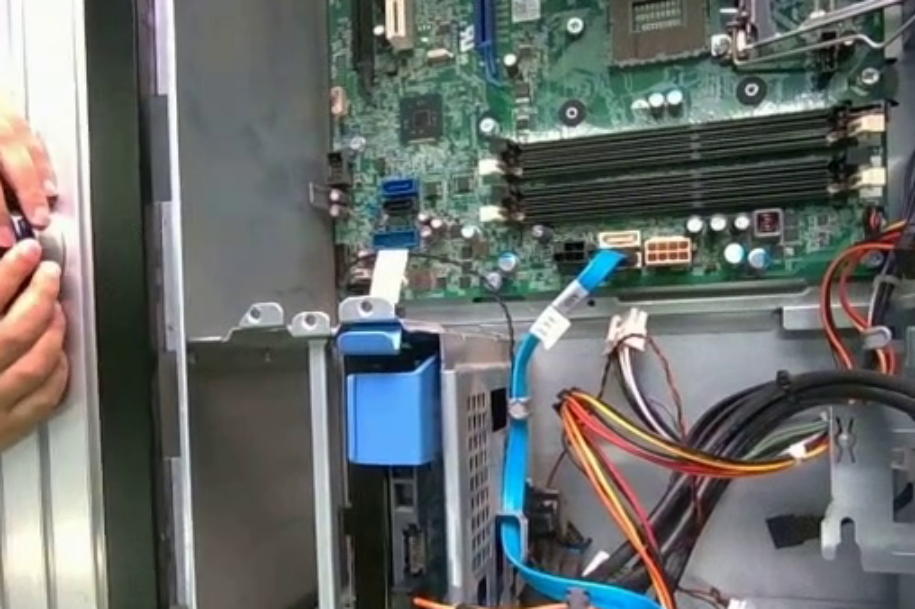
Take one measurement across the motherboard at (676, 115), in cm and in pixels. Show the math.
Physical size ≈ 24.1 cm
Endpoints: (332, 115), (885, 115)
Apparent size = 885 - 332 = 553 px
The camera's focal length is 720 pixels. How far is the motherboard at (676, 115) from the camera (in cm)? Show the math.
Depth = focal length · physical size / apparent size = 720 · 24.1 / 553 = 31.4 cm
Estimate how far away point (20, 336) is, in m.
0.406
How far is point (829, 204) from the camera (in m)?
0.291
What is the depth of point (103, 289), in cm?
21.1
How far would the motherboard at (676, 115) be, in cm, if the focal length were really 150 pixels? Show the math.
Depth = focal length · physical size / apparent size = 150 · 24.1 / 553 = 6.5 cm
